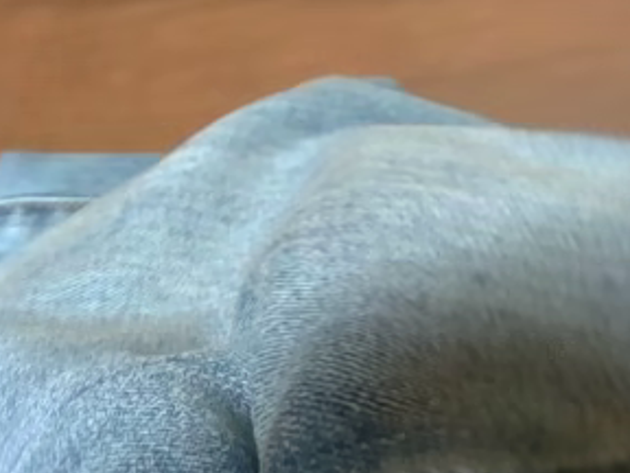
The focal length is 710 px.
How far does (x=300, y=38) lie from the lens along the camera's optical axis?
525mm

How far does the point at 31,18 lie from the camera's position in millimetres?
594

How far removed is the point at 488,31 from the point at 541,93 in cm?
5.8

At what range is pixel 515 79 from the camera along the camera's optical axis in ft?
1.565

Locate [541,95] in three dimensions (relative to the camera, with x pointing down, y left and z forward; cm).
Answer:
(-9.3, -14.9, 47.0)

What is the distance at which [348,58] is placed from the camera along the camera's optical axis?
51.1 cm

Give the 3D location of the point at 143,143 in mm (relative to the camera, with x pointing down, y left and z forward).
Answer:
(-71, 131, 538)

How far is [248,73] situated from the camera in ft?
1.737

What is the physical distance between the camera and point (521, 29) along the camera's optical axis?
0.484 metres

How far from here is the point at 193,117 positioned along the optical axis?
532mm

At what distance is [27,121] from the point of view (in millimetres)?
570

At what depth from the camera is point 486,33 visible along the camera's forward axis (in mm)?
490

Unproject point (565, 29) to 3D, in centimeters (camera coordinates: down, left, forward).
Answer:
(-13.8, -16.7, 47.7)
